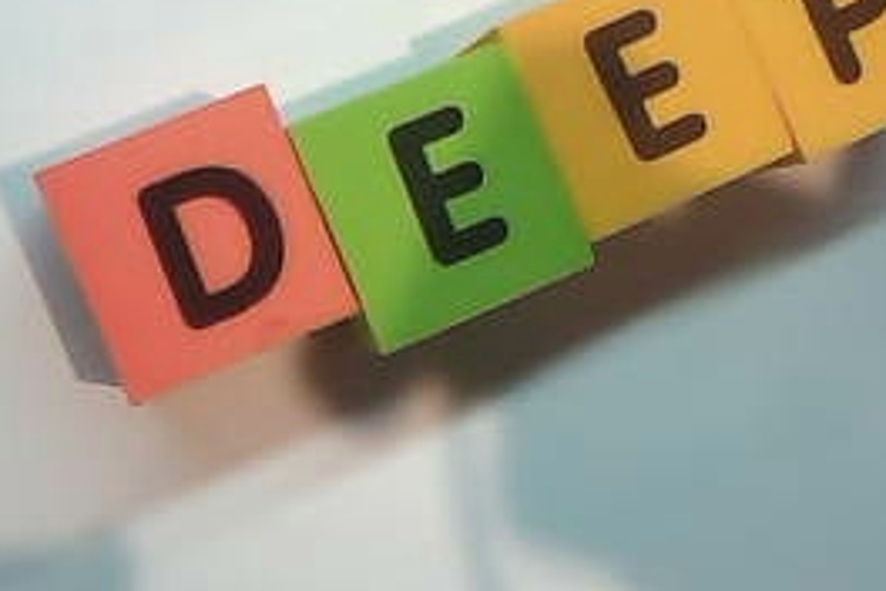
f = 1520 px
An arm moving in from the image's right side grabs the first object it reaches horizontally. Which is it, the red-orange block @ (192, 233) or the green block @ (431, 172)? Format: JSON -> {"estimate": "the green block"}
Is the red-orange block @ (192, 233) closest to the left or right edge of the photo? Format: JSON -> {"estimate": "left"}
